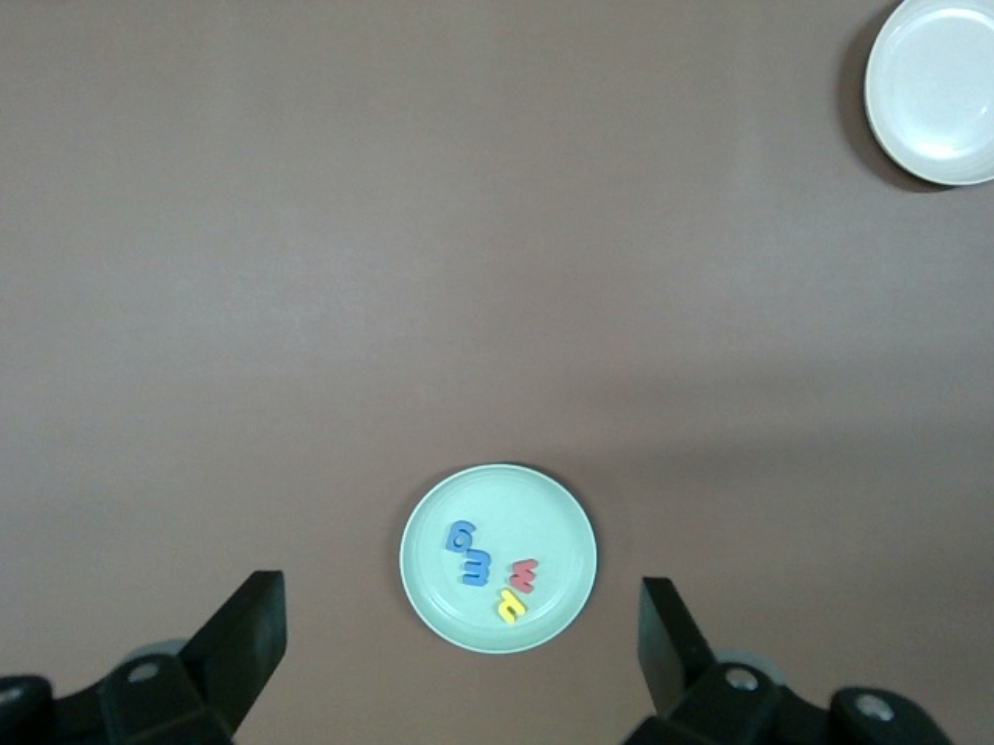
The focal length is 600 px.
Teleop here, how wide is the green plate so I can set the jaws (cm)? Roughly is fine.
20 cm
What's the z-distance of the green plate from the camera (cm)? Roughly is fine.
63 cm
